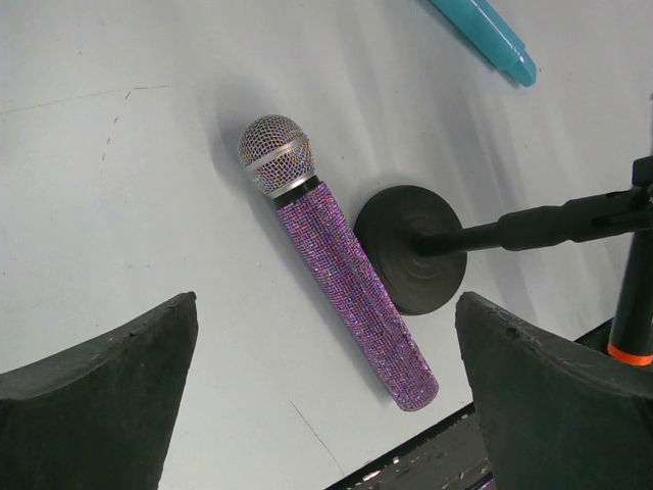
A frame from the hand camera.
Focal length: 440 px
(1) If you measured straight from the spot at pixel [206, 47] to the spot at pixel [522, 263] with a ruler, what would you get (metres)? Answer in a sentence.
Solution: The spot at pixel [206, 47] and the spot at pixel [522, 263] are 0.347 m apart.
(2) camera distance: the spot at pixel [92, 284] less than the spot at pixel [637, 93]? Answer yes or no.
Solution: Yes
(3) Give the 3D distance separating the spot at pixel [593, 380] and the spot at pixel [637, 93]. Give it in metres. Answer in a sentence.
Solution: The 3D distance between the spot at pixel [593, 380] and the spot at pixel [637, 93] comes to 0.645 m.
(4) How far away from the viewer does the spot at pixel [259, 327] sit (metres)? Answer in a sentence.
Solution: The spot at pixel [259, 327] lies at roughly 0.313 m from the camera.
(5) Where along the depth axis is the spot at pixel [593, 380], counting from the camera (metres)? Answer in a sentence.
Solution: The scene depth at the spot at pixel [593, 380] is 0.073 m.
